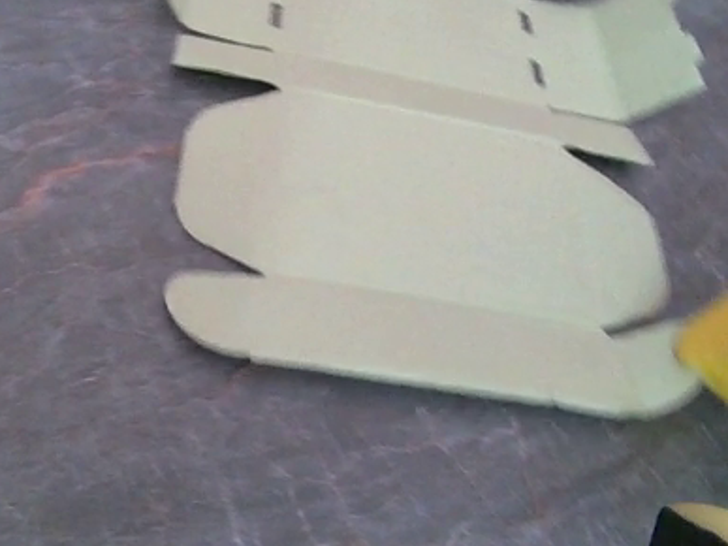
Question: What's the range from the camera to pixel [535, 539]? In inches, please. Just the number.
Answer: 9.9

Question: How far does the camera sit from pixel [537, 454]? In inches, please. Just the number.
Answer: 10.7

Question: Tell me if pixel [119, 443] is nearer to the camera than 5.2 inches. Answer yes or no.
Answer: No

Question: Determine whether pixel [72, 159] is located at a distance greater than 20 inches from the camera. Answer yes or no.
Answer: No

